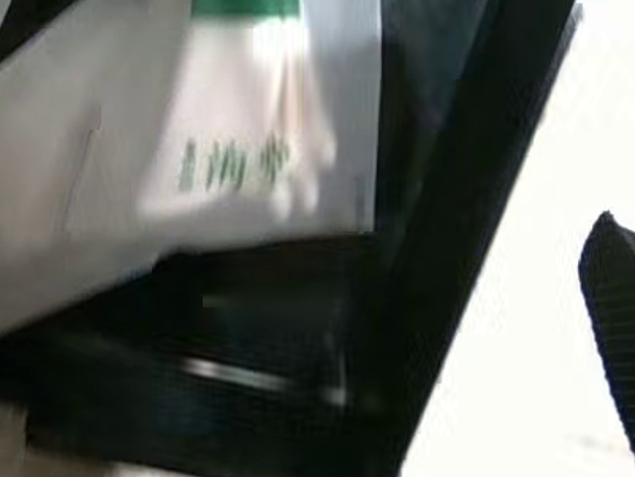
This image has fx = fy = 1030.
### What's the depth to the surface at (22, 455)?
About 253 mm

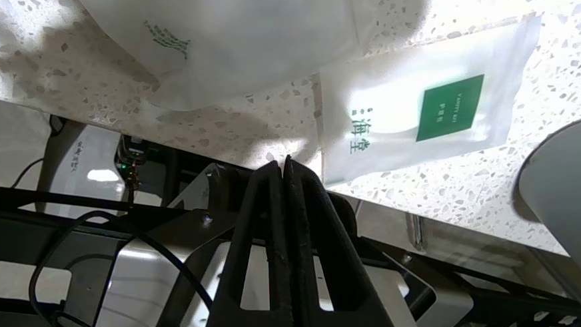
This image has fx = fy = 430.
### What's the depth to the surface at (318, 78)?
About 193 mm

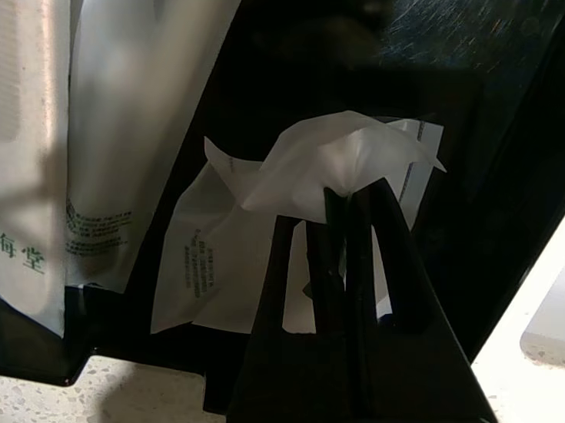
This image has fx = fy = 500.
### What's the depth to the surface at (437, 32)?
About 139 mm

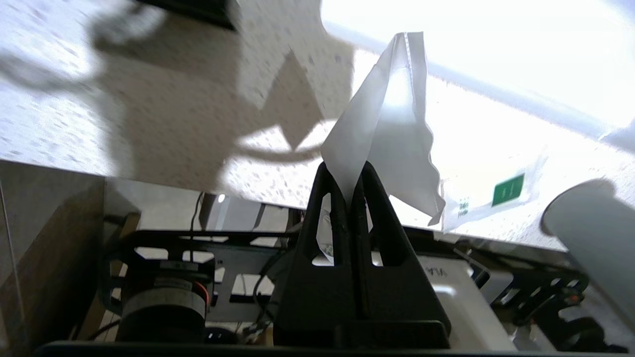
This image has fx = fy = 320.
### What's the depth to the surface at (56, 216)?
About 788 mm

